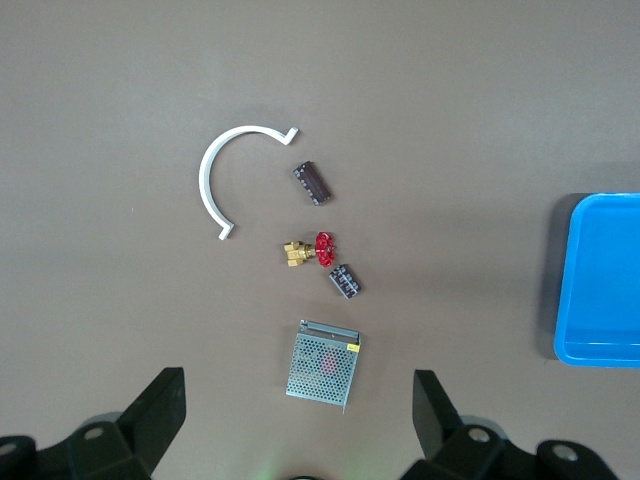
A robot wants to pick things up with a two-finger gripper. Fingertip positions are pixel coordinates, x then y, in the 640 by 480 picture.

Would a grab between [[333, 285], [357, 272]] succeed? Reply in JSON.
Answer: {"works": true}

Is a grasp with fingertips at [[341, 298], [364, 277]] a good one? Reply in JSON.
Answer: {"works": true}

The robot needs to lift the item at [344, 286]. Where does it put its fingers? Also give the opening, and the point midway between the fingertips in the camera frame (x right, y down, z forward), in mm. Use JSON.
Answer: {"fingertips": [[333, 287], [357, 270]], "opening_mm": 48, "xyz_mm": [34, 54, 608]}

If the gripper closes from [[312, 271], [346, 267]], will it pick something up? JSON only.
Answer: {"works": false, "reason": "slips"}

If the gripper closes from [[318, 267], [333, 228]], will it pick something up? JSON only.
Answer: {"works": true}

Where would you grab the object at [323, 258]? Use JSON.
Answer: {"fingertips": [[311, 249], [339, 245]]}

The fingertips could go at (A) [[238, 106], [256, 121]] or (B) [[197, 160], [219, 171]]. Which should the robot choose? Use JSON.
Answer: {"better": "B", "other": "misses"}

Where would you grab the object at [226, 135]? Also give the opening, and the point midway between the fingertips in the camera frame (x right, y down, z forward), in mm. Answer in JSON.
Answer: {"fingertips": [[205, 146], [222, 158]], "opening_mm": 32, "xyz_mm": [-164, -137, 580]}

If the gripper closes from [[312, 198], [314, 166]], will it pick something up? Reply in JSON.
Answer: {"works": false, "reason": "too_narrow"}

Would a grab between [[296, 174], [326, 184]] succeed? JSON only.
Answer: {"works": false, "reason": "too_narrow"}

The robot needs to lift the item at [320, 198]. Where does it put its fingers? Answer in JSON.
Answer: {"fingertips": [[300, 191], [326, 173]]}

